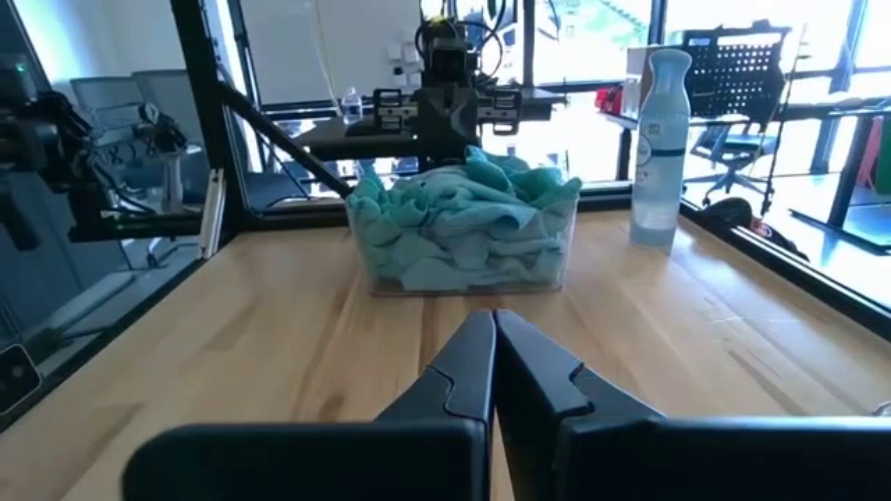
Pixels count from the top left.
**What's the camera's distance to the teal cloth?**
47.2 centimetres

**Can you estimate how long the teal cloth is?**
23.7 centimetres

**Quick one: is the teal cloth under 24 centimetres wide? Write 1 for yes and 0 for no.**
1

